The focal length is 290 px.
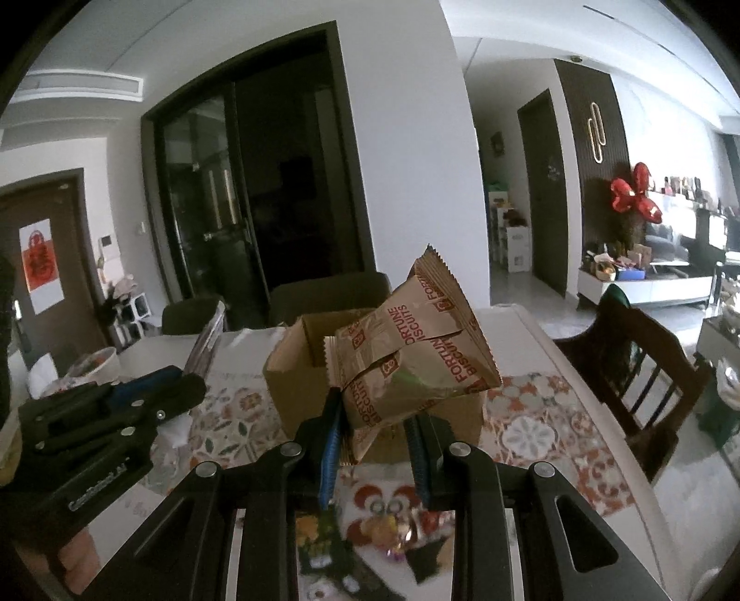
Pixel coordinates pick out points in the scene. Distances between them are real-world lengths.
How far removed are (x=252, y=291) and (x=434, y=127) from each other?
1.464 metres

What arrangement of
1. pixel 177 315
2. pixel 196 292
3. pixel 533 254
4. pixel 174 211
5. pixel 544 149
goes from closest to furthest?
pixel 177 315, pixel 174 211, pixel 196 292, pixel 544 149, pixel 533 254

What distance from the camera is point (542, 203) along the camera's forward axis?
8.529 feet

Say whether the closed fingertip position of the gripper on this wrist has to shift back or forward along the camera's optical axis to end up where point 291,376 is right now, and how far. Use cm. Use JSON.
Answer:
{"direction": "forward", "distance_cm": 14.4}

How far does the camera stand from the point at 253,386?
530 mm

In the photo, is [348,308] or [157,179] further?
[157,179]

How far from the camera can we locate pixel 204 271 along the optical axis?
1.747 metres

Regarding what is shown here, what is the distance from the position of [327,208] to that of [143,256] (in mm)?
1498

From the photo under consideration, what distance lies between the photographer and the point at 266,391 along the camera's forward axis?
1.655 ft

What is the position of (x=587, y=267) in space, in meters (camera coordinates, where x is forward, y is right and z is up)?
(1.869, 1.772, 0.421)

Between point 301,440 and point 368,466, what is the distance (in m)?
0.278

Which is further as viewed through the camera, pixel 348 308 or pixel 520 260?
pixel 520 260

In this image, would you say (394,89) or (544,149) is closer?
(394,89)

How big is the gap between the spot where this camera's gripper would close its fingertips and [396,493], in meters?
0.221

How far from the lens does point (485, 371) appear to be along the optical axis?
81mm

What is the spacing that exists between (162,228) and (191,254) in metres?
0.327

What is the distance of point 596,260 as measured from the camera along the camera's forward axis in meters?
1.700

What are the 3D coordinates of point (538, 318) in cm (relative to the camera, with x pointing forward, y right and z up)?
(216.1, 140.6, 0.1)

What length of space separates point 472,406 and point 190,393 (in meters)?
0.249

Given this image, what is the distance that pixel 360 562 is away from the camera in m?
0.194

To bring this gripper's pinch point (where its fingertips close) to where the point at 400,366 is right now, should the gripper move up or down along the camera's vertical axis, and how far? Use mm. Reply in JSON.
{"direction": "up", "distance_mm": 21}

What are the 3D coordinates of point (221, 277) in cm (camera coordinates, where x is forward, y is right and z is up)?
(174.6, -105.2, 28.3)

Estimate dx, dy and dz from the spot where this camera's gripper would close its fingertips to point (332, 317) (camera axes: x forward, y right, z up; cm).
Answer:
(27.1, -6.0, 3.8)

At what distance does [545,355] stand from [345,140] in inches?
51.39

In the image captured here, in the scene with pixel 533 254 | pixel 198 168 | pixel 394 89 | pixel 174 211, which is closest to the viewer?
pixel 394 89

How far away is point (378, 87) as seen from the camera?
42.55 inches

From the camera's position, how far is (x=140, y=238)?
155.1 centimetres
